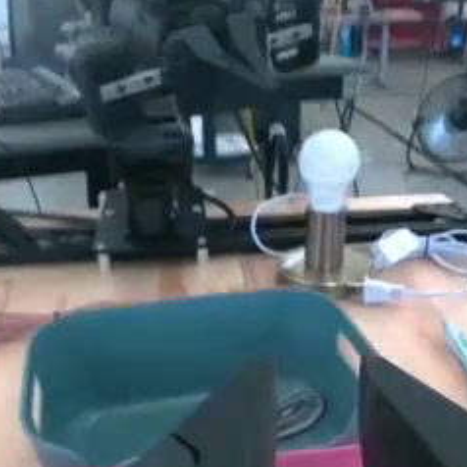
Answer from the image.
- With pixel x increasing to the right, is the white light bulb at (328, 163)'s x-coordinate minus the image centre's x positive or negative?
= positive
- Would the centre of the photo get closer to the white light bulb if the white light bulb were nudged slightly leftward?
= yes
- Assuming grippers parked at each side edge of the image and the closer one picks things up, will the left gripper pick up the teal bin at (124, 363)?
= yes
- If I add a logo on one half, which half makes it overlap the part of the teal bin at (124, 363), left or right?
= left
